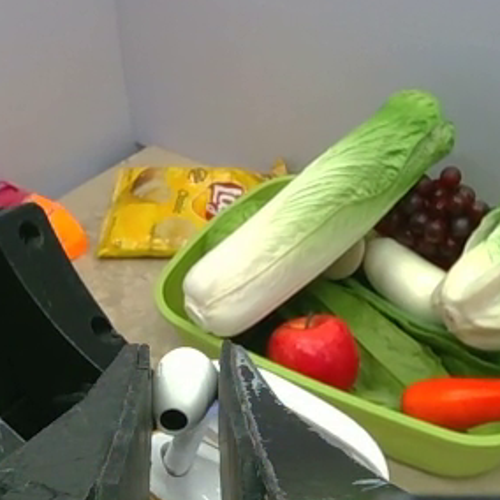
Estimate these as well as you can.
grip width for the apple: 7.0cm
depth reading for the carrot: 51.0cm
